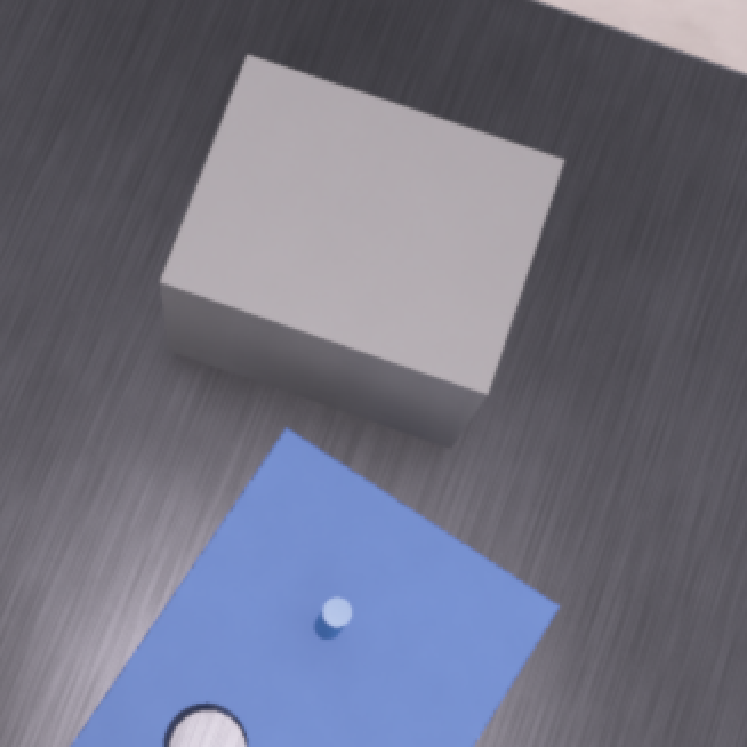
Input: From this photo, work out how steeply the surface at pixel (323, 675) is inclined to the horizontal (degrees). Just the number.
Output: 0
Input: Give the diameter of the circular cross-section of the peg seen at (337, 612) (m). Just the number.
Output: 0.006
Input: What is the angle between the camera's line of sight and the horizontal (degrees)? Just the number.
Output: 75
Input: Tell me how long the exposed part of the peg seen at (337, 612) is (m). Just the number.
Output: 0.035
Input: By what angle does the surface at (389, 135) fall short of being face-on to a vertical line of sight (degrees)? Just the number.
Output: 0
